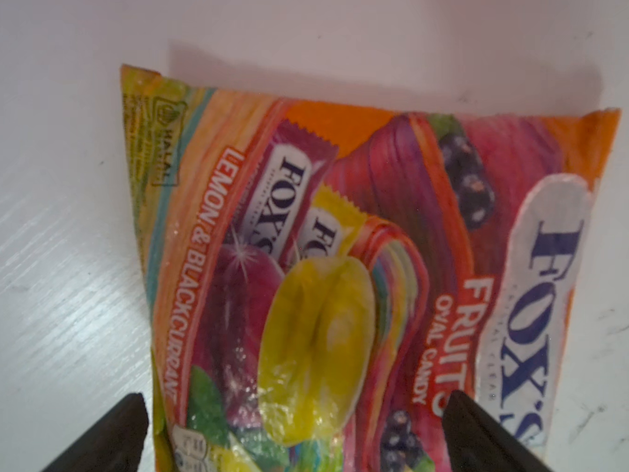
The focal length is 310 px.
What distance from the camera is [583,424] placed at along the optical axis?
15.3 centimetres

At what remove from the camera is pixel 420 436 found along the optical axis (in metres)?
0.100

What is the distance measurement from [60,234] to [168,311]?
49 mm

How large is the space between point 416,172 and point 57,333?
0.123 metres

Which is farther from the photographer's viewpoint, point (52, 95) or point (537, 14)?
point (537, 14)

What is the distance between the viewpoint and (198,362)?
7.9cm

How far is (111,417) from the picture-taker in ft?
0.261

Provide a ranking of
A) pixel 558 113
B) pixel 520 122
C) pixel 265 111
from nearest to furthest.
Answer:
pixel 265 111 → pixel 520 122 → pixel 558 113

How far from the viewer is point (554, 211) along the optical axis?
3.88 inches

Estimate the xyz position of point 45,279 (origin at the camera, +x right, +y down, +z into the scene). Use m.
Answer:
(-0.088, 0.013, 0.095)

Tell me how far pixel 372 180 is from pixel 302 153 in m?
0.019

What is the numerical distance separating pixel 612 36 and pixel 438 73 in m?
0.064

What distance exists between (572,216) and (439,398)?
0.065m

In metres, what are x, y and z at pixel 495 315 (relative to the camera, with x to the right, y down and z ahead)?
(0.054, 0.022, 0.100)

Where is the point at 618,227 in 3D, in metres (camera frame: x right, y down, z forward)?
(0.118, -0.003, 0.133)

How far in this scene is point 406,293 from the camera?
0.282 ft

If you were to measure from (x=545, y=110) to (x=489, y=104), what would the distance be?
0.022 meters

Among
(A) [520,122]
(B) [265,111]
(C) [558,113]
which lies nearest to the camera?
(B) [265,111]

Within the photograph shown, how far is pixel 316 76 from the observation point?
97 mm

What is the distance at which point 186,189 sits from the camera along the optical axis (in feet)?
0.241

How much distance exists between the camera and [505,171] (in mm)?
90

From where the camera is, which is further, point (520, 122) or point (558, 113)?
point (558, 113)
